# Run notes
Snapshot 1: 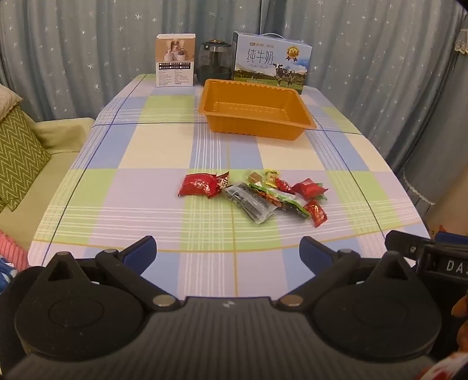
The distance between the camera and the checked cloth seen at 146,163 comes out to 41.6 cm.
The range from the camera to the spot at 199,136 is 49.8 cm.
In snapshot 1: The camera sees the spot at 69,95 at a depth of 87.0 cm.
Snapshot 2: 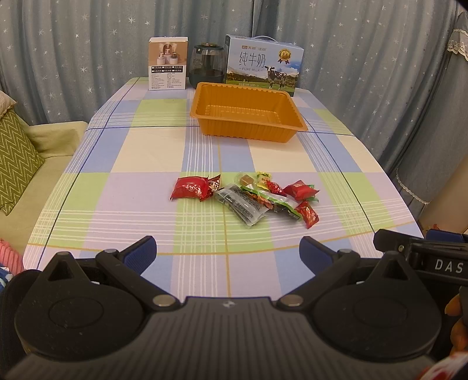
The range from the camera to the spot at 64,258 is 7.1 cm.
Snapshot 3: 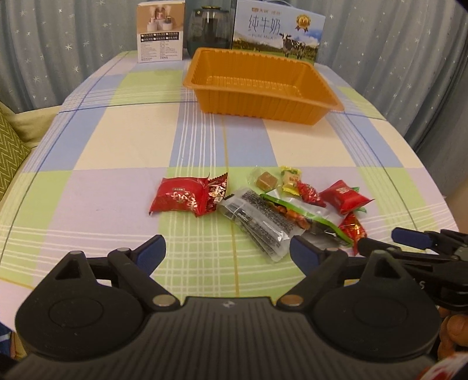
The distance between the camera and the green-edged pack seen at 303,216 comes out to 21.7 cm.
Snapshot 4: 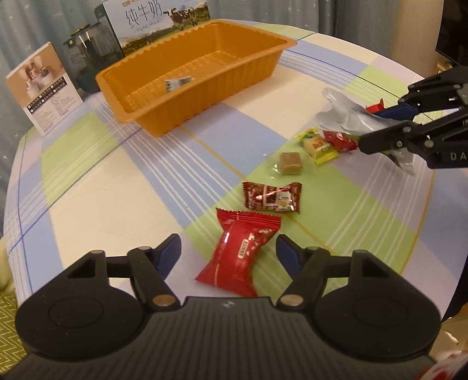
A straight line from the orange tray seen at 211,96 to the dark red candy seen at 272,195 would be 16.5 cm long.
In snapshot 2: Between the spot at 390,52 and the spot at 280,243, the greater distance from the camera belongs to the spot at 390,52.
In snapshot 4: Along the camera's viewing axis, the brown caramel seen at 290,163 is 20.3 cm out.
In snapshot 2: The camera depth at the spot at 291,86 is 75.7 cm.
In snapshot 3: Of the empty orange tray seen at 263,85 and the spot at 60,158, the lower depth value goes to the spot at 60,158.
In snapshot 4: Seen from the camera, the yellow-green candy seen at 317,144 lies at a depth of 21.0 cm.
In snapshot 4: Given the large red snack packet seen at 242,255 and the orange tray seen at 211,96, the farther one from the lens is the orange tray.
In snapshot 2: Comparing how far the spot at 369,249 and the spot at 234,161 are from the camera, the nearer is the spot at 369,249.
